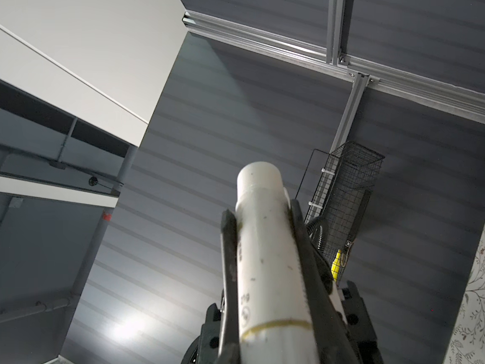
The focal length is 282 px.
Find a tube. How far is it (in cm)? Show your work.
Position in the image: (268, 265)
Edges: (237, 285), (303, 282)
Apparent span = √((303 − 237)² + (285 − 282)²) = 66 px
Physical span ≈ 2.3 cm
Distance from the camera = focal length × physical span ÷ apparent span = 282 × 2.3 ÷ 66 = 9.8 cm
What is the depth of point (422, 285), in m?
0.702
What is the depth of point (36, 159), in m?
2.182
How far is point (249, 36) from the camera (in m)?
0.817
